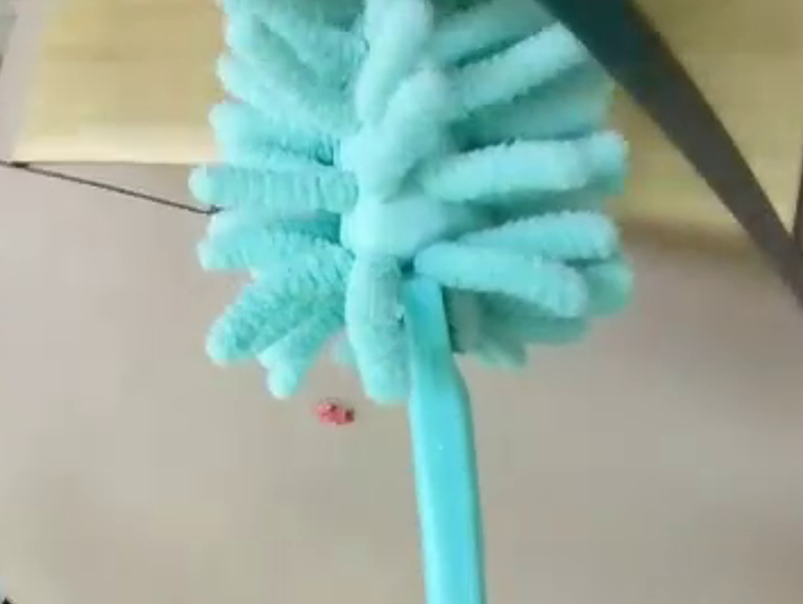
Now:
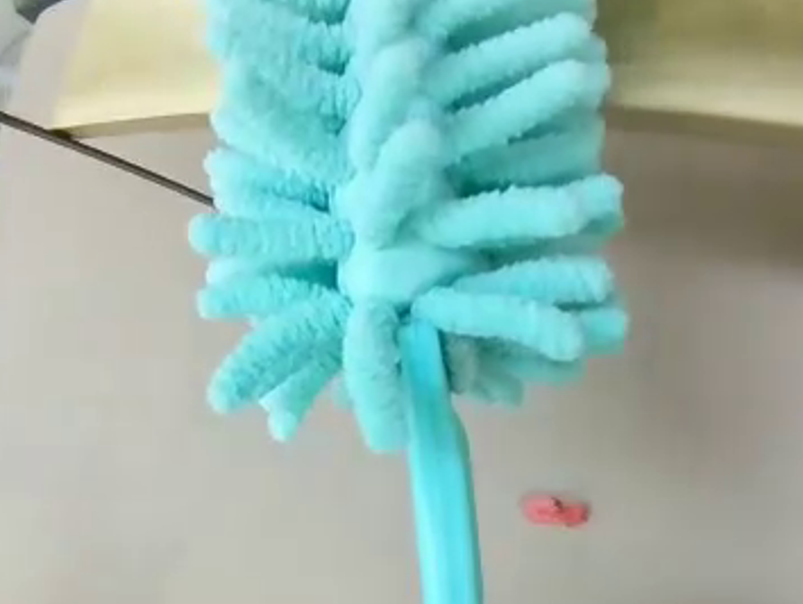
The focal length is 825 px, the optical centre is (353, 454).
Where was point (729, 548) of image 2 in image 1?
hidden
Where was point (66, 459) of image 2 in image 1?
[39, 365]
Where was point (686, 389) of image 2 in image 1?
hidden
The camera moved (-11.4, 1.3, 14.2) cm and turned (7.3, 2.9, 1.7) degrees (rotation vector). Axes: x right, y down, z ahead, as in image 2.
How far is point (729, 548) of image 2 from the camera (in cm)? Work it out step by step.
Match in image 1: hidden, so can't triangulate
Estimated depth ≈ 27.8 cm
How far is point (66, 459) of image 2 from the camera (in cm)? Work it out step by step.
Match in image 1: (39, 365)
Lens distortion: too large to triangulate
Estimated depth ≈ 49.9 cm
